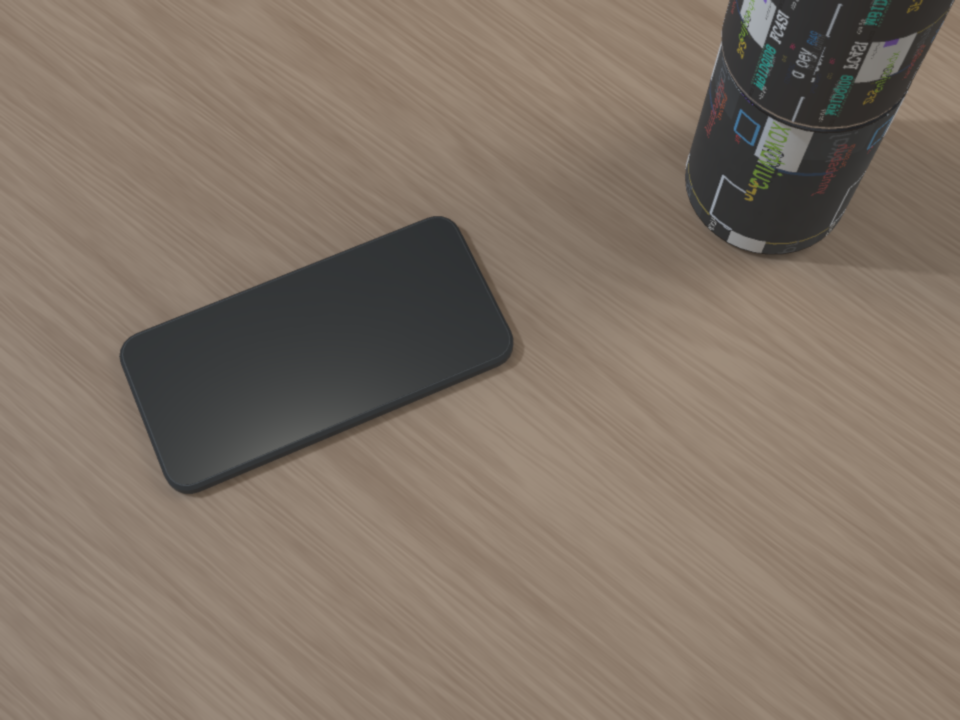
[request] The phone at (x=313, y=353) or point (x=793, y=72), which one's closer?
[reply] Point (x=793, y=72).
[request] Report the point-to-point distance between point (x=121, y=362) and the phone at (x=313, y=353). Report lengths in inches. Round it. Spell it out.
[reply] Three inches.
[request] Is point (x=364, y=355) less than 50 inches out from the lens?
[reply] Yes.
